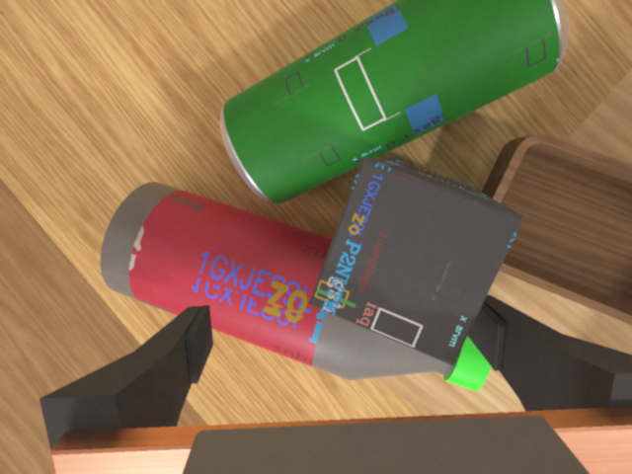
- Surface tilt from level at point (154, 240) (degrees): 22
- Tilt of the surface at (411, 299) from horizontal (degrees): 0
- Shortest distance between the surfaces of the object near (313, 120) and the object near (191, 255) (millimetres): 8
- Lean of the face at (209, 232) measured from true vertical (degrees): 45
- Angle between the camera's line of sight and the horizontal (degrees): 73
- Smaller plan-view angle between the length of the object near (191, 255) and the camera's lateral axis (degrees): 16
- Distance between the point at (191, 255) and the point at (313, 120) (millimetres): 77
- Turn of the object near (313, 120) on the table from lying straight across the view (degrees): 26
